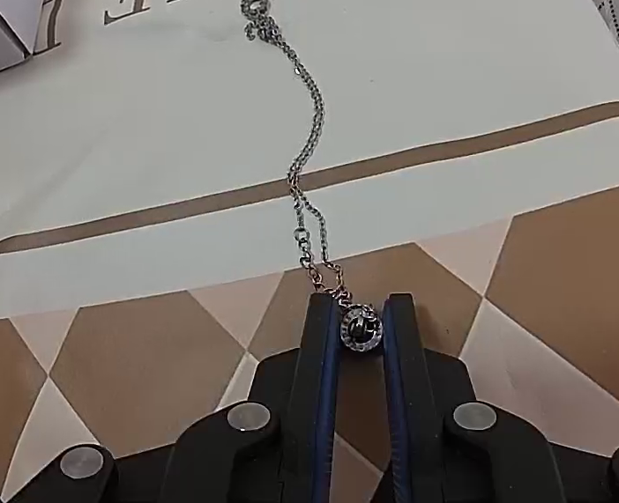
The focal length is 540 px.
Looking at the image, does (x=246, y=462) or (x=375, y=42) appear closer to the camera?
(x=246, y=462)

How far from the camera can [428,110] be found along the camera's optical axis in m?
0.14

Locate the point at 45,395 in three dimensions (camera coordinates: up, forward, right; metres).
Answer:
(-0.043, 0.139, -0.075)

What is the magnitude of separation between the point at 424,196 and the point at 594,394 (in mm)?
68

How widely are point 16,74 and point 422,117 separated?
145mm

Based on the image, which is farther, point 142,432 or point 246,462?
point 142,432

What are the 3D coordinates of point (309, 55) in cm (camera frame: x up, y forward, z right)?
(5.8, 15.4, -0.1)

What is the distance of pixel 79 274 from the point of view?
147 mm

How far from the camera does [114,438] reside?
5.26 inches

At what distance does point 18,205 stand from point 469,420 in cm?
14.6

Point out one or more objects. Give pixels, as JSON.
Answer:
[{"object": "thin silver chain necklace", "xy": [316, 110]}]

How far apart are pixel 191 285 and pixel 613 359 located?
0.359 ft

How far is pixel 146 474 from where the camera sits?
2.86 inches

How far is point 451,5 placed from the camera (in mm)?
152

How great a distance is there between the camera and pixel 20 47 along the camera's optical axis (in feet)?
0.54

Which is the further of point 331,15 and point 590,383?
point 331,15

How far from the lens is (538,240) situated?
5.12 inches

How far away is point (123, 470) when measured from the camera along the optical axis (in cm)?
7.3
